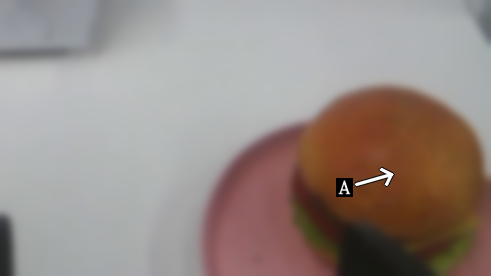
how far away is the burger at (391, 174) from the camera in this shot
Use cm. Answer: 31 cm.
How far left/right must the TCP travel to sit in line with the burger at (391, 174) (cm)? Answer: 12 cm right.
